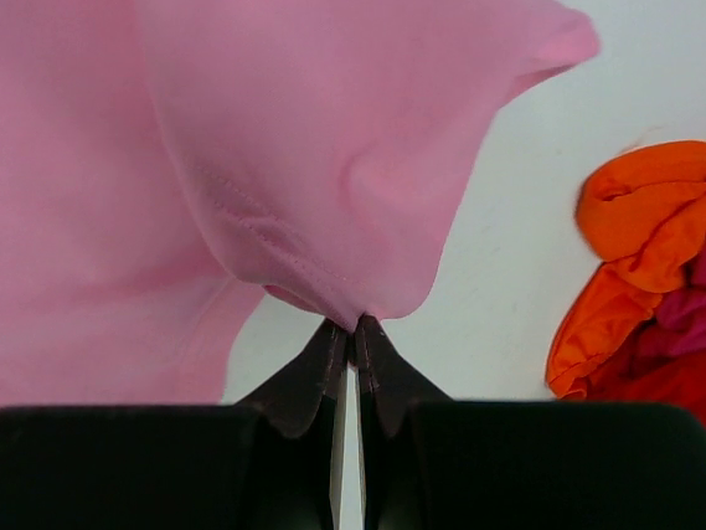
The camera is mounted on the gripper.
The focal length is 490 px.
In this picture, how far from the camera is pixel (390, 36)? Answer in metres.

Looks like 0.20 m.

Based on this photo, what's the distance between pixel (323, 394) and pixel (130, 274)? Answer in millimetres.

About 161 mm apart.

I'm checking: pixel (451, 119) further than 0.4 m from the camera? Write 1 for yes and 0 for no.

0

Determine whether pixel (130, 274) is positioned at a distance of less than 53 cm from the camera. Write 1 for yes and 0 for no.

1

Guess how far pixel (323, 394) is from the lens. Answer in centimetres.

8 cm from the camera.

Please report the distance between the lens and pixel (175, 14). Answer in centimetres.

It's 16 cm away.

